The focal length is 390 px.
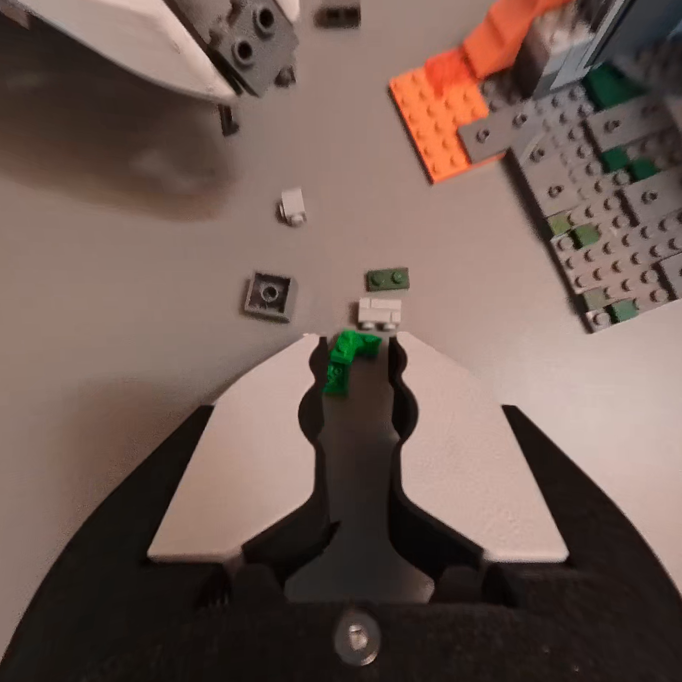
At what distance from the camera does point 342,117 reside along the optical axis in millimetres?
172

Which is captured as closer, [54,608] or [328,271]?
[54,608]

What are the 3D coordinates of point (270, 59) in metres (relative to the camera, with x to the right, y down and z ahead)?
(-0.016, -0.065, 0.096)

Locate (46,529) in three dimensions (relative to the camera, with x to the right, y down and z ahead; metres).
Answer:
(-0.112, 0.073, 0.150)

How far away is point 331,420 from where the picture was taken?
150 millimetres

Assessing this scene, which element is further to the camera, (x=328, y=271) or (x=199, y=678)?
(x=328, y=271)

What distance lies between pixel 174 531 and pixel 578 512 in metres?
0.07

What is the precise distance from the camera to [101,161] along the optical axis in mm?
175

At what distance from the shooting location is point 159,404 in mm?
156

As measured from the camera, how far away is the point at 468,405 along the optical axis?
0.09 m

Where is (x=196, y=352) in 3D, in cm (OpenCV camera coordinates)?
(-5.7, 0.6, 15.8)

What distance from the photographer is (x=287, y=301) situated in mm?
148

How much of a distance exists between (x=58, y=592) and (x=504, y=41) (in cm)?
20.6

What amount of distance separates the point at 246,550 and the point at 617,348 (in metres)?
0.15

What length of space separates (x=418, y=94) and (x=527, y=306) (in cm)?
9.9

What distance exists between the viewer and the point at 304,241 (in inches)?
6.43

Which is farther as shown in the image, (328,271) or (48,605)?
(328,271)

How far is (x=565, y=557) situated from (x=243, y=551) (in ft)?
0.17

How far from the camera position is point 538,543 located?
0.06 metres

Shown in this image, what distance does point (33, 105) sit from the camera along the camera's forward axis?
182 mm

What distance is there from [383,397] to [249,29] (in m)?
0.11
